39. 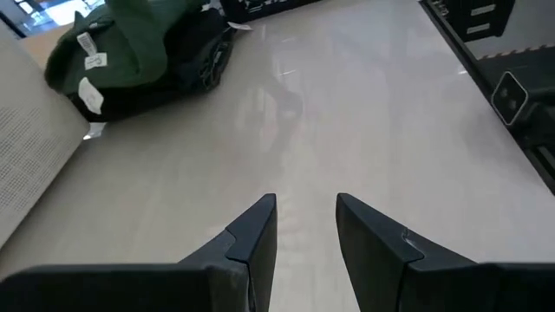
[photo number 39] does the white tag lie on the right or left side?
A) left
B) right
A
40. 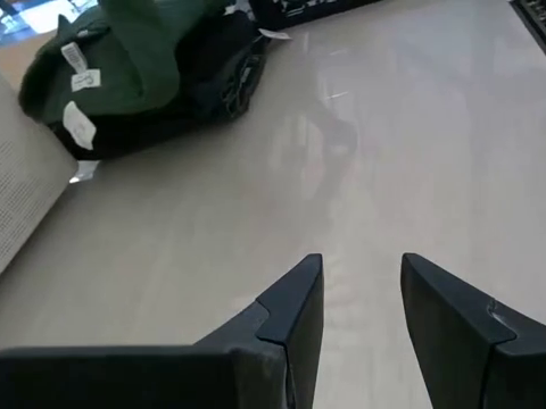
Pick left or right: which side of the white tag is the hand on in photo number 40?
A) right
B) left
A
